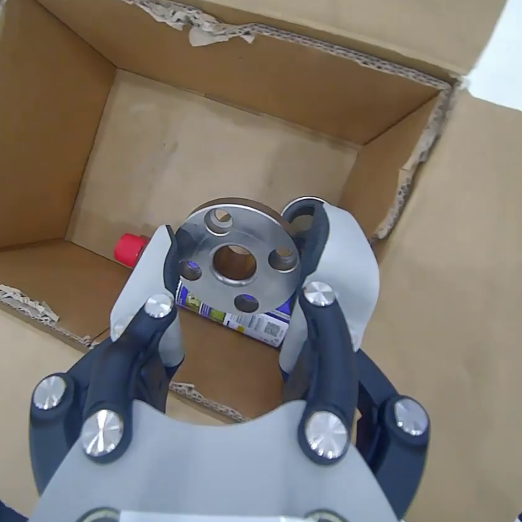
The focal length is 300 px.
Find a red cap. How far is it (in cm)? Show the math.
Location: (128, 249)
Edges: (120, 263), (136, 236)
Apparent size = √((136 - 120)² + (263 - 236)²) = 31 px
Real size ≈ 3.2 cm
Distance from the camera = focal length · real size / apparent size = 300 · 3.2 / 31 = 31.0 cm
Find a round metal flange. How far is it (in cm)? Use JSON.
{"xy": [252, 229], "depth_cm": 14.0}
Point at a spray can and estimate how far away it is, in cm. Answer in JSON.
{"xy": [250, 323], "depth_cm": 27.7}
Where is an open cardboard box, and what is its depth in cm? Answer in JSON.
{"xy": [238, 69], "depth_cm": 22.4}
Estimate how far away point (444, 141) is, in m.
0.150
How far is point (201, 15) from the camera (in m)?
0.171
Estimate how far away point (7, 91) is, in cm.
23.7
